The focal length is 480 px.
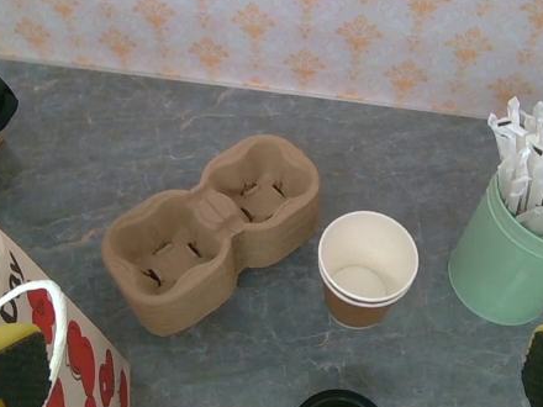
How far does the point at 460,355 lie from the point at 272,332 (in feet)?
0.617

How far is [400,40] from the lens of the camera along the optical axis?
2.015 ft

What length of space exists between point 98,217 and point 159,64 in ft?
0.909

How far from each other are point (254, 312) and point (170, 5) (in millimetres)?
422

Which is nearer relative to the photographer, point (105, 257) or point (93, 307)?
point (105, 257)

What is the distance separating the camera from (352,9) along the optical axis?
0.592 m

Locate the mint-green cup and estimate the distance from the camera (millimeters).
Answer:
(513, 262), 411 millimeters

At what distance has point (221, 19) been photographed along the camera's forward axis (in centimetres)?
64.3

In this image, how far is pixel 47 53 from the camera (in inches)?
30.06

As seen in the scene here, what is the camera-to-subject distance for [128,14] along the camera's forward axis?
0.667 metres

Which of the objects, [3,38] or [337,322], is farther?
[3,38]

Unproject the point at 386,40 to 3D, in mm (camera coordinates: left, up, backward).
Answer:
(-153, 216, -618)

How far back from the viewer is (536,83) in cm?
62.4

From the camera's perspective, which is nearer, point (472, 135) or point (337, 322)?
point (337, 322)

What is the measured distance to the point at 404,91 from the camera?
68.1cm

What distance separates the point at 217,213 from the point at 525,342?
333 mm

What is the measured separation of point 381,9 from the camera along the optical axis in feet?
1.914

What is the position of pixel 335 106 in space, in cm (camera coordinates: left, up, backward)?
(-9.1, 13.9, -68.0)
